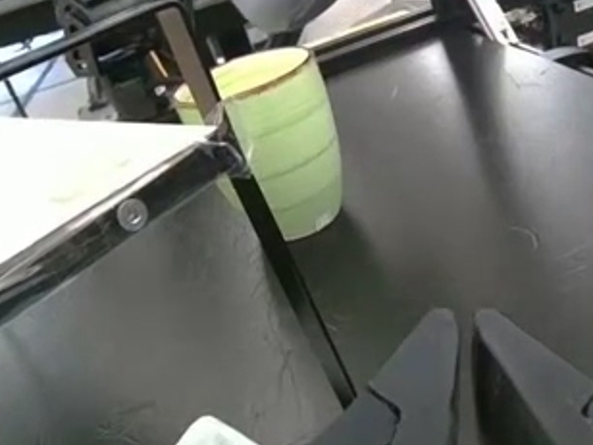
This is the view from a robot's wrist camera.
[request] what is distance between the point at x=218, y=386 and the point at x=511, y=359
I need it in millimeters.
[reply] Going straight from the point at x=218, y=386 to the point at x=511, y=359 covers 246 mm.
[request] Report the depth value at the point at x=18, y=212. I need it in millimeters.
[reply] The point at x=18, y=212 appears at a camera distance of 162 mm.
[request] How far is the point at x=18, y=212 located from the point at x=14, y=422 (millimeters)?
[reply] The distance separating the point at x=18, y=212 and the point at x=14, y=422 is roughly 221 mm.
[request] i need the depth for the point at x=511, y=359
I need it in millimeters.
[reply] The point at x=511, y=359 appears at a camera distance of 80 mm.
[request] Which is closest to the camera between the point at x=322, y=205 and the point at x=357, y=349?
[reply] Of the point at x=322, y=205 and the point at x=357, y=349, the one in front from the camera's view is the point at x=357, y=349.
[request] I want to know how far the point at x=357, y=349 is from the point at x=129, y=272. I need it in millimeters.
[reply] The distance of the point at x=357, y=349 from the point at x=129, y=272 is about 203 mm.
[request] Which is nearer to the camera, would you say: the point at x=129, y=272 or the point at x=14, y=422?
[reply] Between the point at x=129, y=272 and the point at x=14, y=422, the one closer to the camera is the point at x=14, y=422.
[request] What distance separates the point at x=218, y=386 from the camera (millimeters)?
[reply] The distance from the camera to the point at x=218, y=386 is 309 mm.
